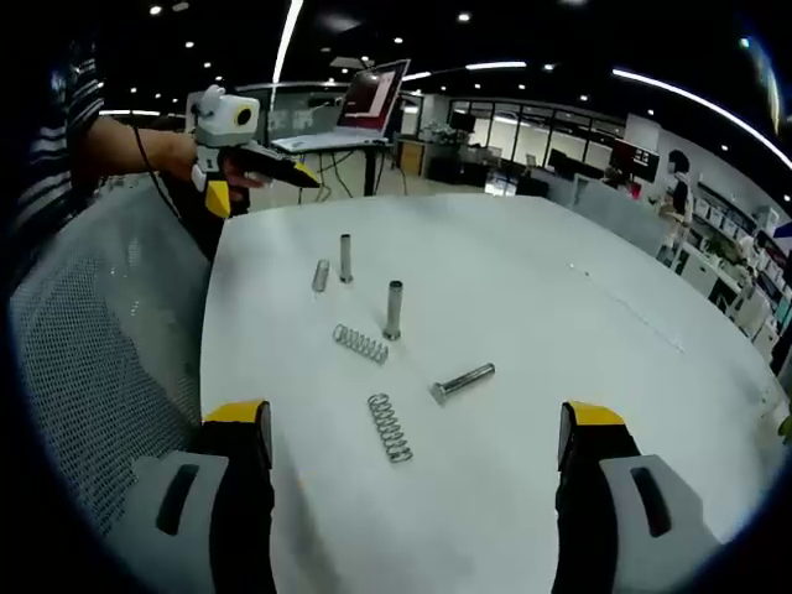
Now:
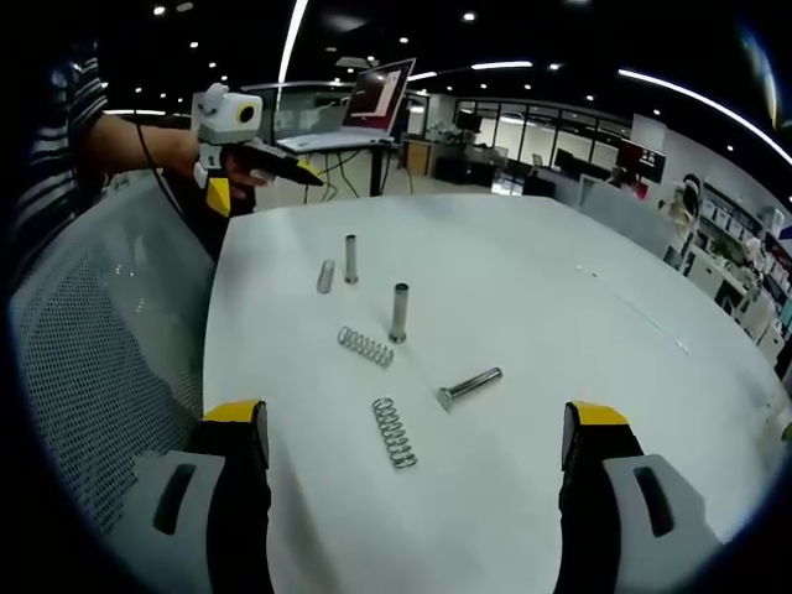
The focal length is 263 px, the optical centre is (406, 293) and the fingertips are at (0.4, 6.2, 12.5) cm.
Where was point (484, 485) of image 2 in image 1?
[477, 479]
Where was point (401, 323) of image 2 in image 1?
[396, 321]
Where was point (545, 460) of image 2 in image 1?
[538, 455]
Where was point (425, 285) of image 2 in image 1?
[418, 283]
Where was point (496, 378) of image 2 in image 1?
[489, 374]
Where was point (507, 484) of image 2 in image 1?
[501, 478]
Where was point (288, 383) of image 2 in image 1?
[285, 382]
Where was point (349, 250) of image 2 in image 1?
[344, 249]
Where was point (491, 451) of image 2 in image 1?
[485, 444]
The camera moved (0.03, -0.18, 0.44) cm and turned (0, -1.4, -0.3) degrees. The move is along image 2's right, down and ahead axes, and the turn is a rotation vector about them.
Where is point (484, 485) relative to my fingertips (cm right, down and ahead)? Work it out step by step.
In image 1: (477, 479)
Lens distortion: too large to triangulate
Depth by eye: about 13.1 cm
Right of the camera: about 5.0 cm
Down from the camera: about 12.4 cm
From the fingertips = (right, down, depth) - fingertips = (5.0, 12.4, 13.1) - (0.4, 6.2, 12.5) = (4.6, 6.2, 0.6) cm
Is that point where the fingertips would close? no
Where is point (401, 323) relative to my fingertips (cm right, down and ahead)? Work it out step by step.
In image 1: (396, 321)
Lens distortion: small
Corrected for the turn = (396, 321) rotated by (0, 1.4, 0.3) degrees = (402, 321)
Disparity in y = 321 - 323 = -2 px, too small to triangulate
Depth by eye: about 22.9 cm
Right of the camera = (x - centre x) * depth / focal length = (401 - 406) * 22.9 / 263 = -0.4 cm
Down from the camera = (y - centre y) * depth / focal length = (323 - 293) * 22.9 / 263 = 2.6 cm
From the fingertips = (right, down, depth) - fingertips = (-0.4, 2.6, 22.9) - (0.4, 6.2, 12.5) = (-0.8, -3.6, 10.4) cm
Is that point where the fingertips would close? no
